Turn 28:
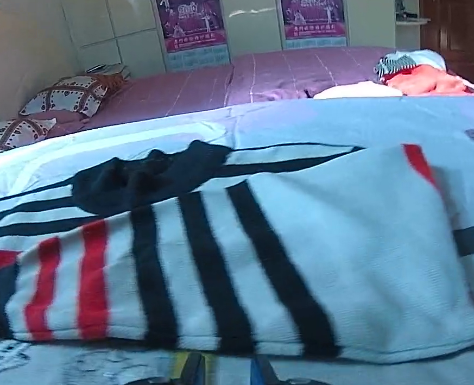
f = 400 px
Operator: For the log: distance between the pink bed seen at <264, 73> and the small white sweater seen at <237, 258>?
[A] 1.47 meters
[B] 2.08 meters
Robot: [A] 1.47 meters
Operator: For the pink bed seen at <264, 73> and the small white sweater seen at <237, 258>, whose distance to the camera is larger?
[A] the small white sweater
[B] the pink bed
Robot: [B] the pink bed
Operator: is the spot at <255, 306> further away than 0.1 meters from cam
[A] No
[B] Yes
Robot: [B] Yes
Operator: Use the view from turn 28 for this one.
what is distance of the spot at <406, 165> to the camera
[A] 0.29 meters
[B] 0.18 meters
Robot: [A] 0.29 meters
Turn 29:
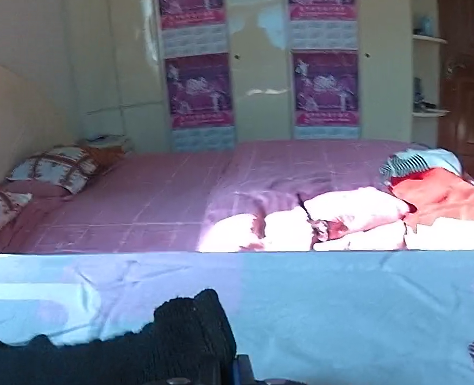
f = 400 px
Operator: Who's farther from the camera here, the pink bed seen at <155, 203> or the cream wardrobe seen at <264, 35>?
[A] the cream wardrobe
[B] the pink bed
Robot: [A] the cream wardrobe
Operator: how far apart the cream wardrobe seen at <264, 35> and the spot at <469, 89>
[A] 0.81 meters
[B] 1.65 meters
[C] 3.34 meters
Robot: [B] 1.65 meters
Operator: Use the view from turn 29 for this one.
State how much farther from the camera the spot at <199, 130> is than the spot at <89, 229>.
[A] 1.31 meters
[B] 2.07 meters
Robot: [A] 1.31 meters
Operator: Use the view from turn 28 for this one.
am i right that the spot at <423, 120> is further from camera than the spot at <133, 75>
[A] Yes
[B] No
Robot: [B] No
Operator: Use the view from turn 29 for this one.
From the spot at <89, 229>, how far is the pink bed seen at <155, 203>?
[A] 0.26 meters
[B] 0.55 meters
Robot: [A] 0.26 meters
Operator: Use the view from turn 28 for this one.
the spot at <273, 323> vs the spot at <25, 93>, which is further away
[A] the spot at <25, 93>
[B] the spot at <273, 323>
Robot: [A] the spot at <25, 93>
